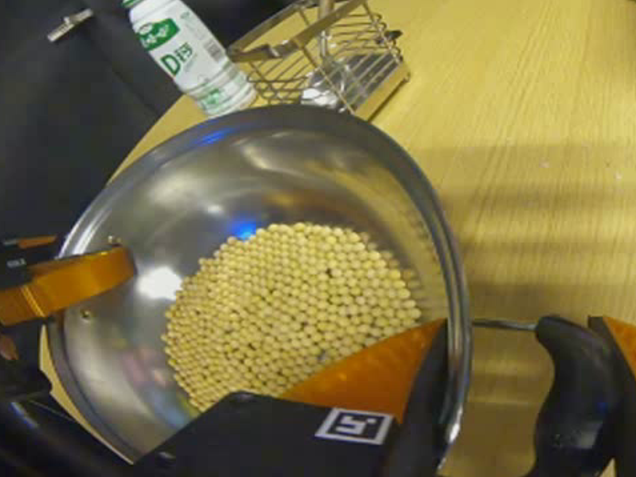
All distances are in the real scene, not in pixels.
Between the point at [628, 409] and the point at [614, 395], the distance is 0.009 metres.
The real-world distance between the point at [334, 319] and the point at [454, 360] is approximately 0.103 metres.
The point at [454, 360] is farther from the camera than the point at [614, 395] by 0.036 metres.
Compared with the point at [630, 353], the point at [334, 319] is farther from the lens by 0.125 metres.
Relative to the camera, the point at [430, 92] sits at a depth of 0.278 metres.
In this image, the point at [320, 269] is behind the point at [628, 409] by roughly 0.161 metres.
The point at [430, 92] lies at a distance from the point at [630, 353] of about 0.254 metres.
